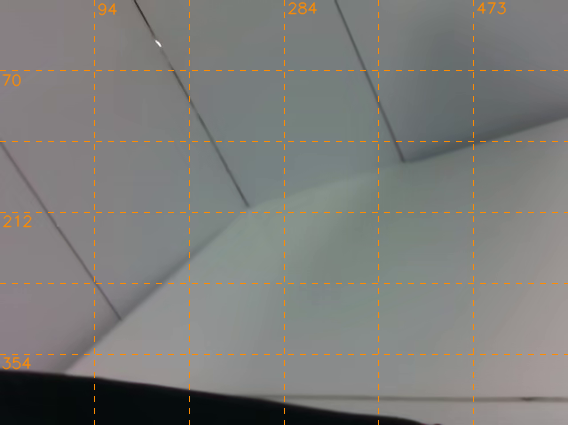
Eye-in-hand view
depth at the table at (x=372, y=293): 0.611 metres.
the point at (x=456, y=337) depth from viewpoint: 0.468 metres.
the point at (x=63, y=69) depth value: 0.920 metres.
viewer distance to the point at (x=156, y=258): 1.001 metres.
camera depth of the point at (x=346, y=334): 0.561 metres.
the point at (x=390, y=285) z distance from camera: 0.608 metres.
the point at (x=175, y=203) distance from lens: 1.041 metres.
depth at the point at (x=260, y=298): 0.760 metres.
